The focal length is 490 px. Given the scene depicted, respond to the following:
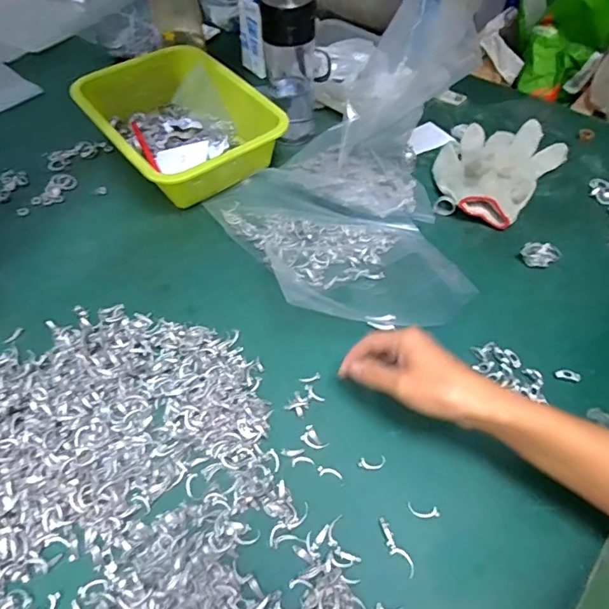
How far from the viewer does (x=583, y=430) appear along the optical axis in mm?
339

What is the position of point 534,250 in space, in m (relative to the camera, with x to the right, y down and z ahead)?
(0.259, -0.061, 0.553)

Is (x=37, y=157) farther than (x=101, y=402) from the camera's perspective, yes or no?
Yes

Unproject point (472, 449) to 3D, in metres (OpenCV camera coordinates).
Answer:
(0.146, 0.126, 0.426)

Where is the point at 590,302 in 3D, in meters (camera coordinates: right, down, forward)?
(0.305, -0.002, 0.523)

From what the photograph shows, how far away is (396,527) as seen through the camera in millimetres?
388

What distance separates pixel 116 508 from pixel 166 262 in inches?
10.89

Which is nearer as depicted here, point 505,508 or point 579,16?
point 505,508

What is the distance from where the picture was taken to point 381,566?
0.373 metres

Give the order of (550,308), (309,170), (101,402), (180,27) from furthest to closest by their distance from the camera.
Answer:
(180,27)
(309,170)
(550,308)
(101,402)

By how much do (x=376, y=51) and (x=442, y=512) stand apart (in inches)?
26.79

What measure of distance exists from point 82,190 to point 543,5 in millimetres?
1514

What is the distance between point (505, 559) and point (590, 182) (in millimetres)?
489

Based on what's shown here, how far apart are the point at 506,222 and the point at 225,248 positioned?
1.101ft

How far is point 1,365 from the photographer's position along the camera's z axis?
0.478m

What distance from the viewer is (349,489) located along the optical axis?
40.7cm

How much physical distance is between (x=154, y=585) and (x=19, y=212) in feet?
1.567

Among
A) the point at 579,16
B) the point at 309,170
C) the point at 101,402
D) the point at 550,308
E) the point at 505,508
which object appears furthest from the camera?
the point at 579,16

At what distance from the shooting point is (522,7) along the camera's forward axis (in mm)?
1526

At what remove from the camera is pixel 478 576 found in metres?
0.370

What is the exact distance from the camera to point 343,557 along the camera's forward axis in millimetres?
376

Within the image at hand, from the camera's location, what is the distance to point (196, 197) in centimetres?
61.2

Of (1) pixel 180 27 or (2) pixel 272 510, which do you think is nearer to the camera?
(2) pixel 272 510
